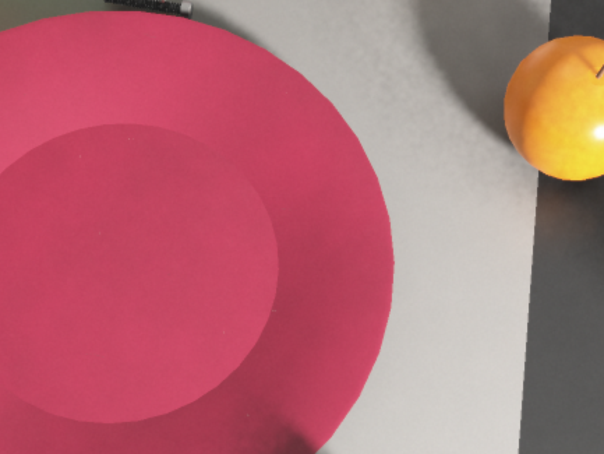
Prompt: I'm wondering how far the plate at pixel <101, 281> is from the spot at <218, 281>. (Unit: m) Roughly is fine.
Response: 0.05 m

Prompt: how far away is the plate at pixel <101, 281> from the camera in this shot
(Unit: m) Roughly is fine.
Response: 0.42 m

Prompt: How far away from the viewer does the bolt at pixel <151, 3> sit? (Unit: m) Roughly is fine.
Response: 0.47 m

